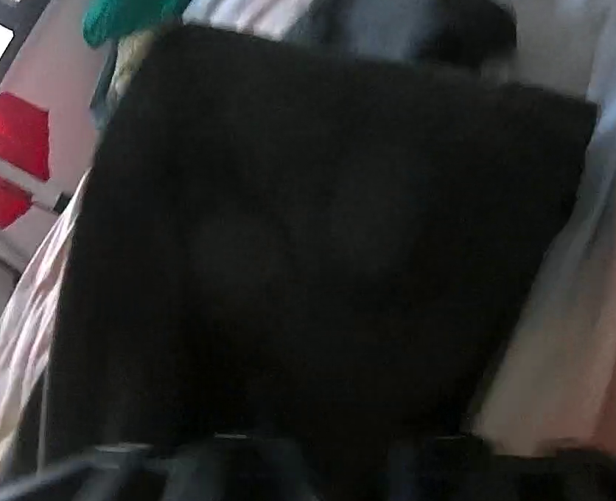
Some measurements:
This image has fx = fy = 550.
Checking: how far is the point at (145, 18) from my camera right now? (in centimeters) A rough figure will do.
134 centimeters.
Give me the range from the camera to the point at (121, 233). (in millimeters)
123 millimeters.
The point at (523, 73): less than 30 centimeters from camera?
Yes.
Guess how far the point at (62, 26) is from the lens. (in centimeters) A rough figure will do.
152 centimeters.
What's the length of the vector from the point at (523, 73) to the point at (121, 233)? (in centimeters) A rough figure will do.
16 centimeters.
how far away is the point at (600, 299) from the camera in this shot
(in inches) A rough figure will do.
5 inches.
